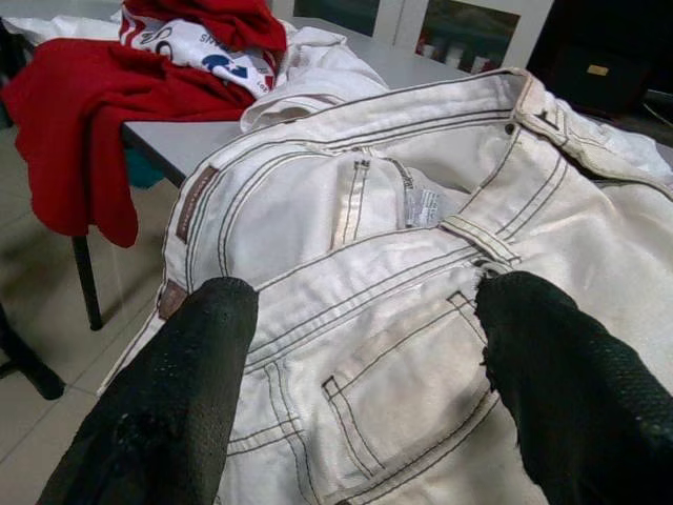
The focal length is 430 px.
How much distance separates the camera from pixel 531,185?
241 mm.
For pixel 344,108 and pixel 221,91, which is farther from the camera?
It's pixel 221,91.
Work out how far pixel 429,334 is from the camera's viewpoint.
189 mm from the camera.
